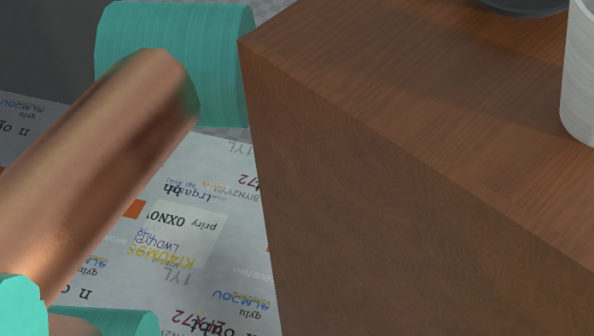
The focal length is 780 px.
distance from camera to the spot at [335, 210]: 53.5 cm
which farther the spot at [44, 182] vs the spot at [170, 315]: The spot at [170, 315]
the spot at [224, 81] camera depth: 61.7 cm
closest between the spot at [57, 217] and the spot at [358, 295]: The spot at [57, 217]
the spot at [287, 149] camera range: 53.4 cm
Distance (the spot at [170, 315], the spot at [224, 81]): 36.8 cm
est. distance the spot at [335, 210] to the spot at [287, 149]: 5.4 cm
